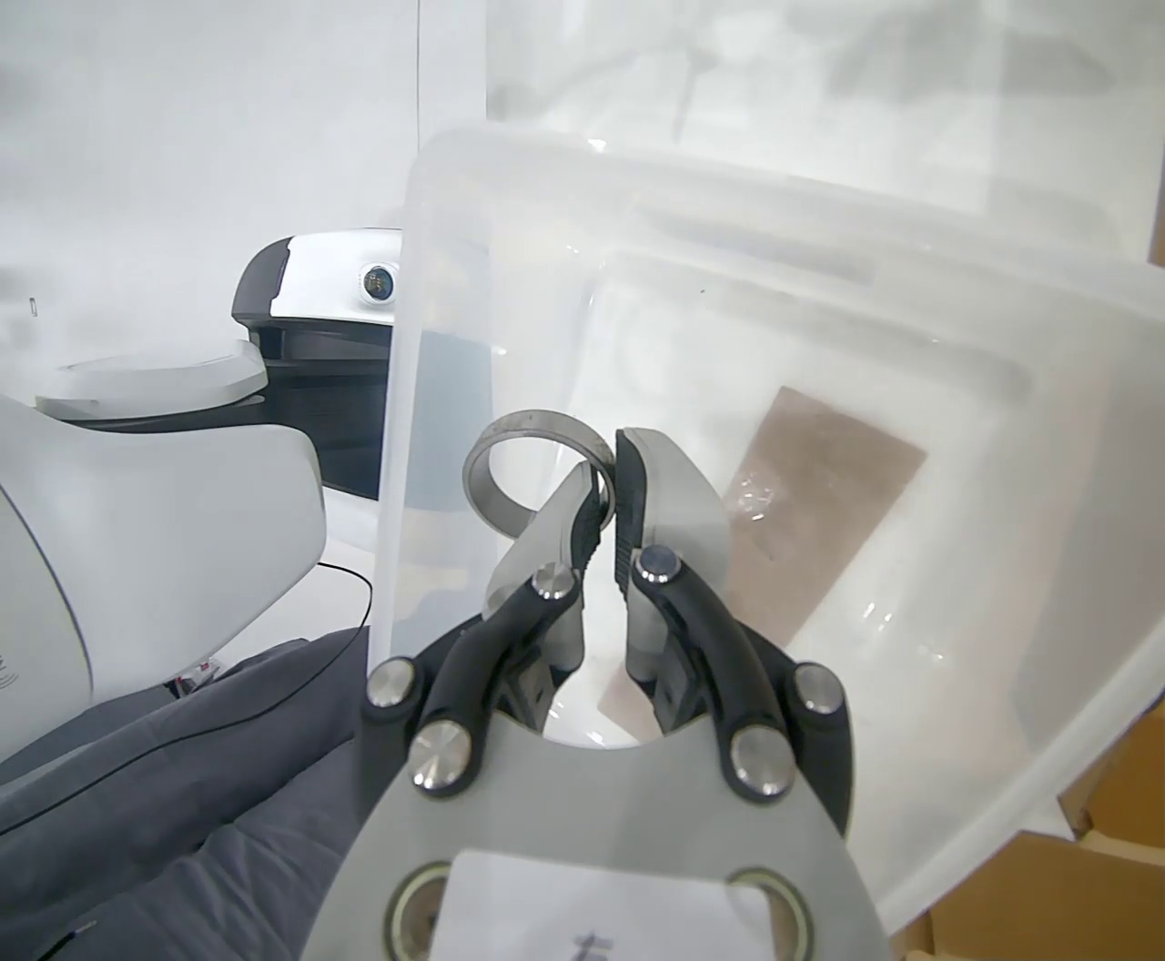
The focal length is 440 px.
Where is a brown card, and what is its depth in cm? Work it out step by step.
Position in the image: (820, 511)
Opposite edges: (737, 471), (857, 552)
Span in pixels = √((857 - 737)² + (552 - 471)²) = 145 px
Physical span ≈ 6.0 cm
Distance = focal length · physical span / span in pixels = 440 · 6.0 / 145 = 18.2 cm
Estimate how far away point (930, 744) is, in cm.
19.0
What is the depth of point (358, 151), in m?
1.078
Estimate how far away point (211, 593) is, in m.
0.301
